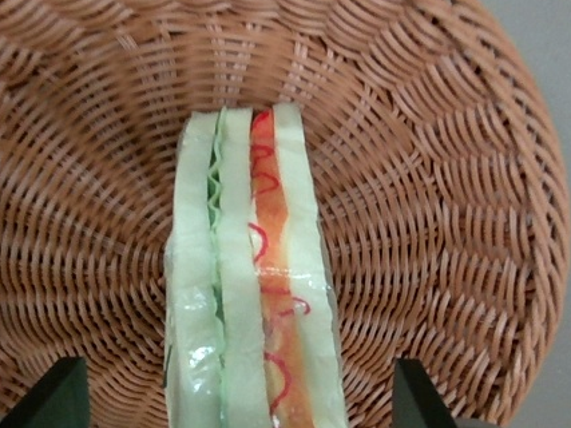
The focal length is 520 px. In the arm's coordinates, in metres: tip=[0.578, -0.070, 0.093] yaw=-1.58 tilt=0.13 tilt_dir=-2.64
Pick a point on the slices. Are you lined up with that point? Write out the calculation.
Slices: pixel (253, 327)
Spot straight below the gripper: (244, 367)
Error right in the image ≈ 0.004 m
Error up in the image ≈ 0.015 m
Image right, in the arm's axes = (cos(yaw), sin(yaw)) = (cos(-1.58), sin(-1.58)) = (-0.009, -1.000)
Image up, in the arm's axes = (-sin(yaw), cos(yaw)) = (1.000, -0.009)
Move = error right × image right + error up × image up = 0.004 × (-0.009, -1.000) + 0.015 × (1.000, -0.009) = (0.015, -0.004) m
New position = tip + move = (0.578, -0.070) + (0.015, -0.004) = (0.593, -0.074) m
Distance to move = √(0.015² + (-0.004)²) = 0.016 m
Lined up (within 0.02 m)? 0.016 < 0.02, so yes
